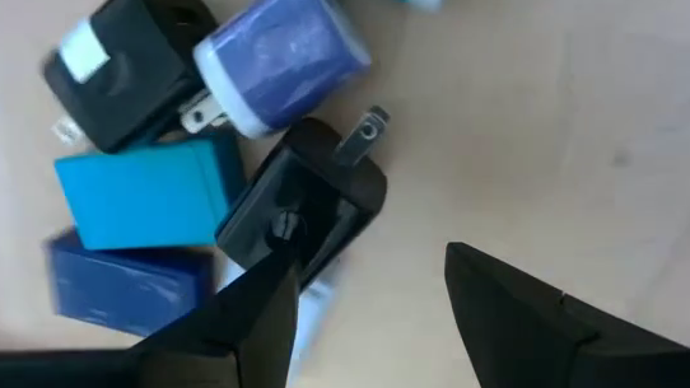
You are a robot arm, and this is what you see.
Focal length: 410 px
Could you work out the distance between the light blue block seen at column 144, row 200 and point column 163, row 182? 0.011 m
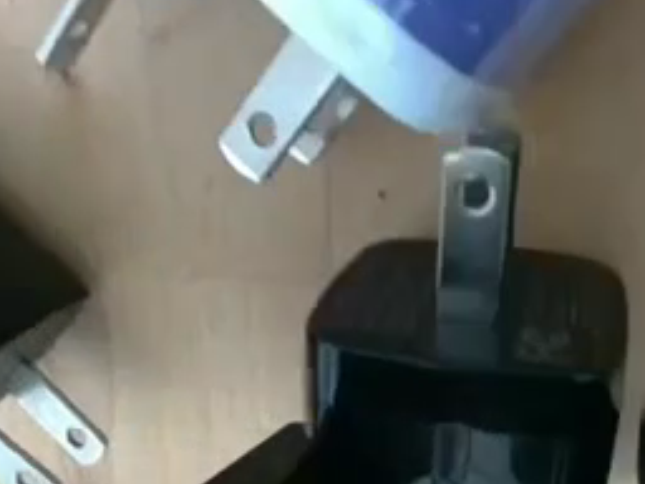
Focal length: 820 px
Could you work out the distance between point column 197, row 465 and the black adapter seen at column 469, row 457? 0.071 m
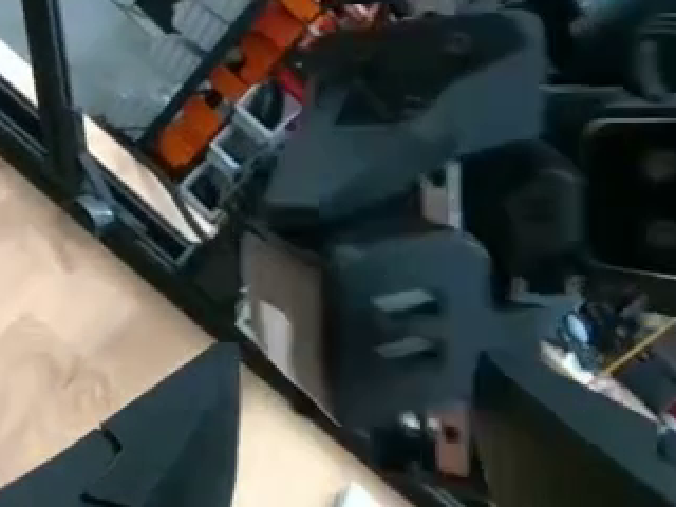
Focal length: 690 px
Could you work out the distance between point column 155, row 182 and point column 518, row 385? 0.599 m
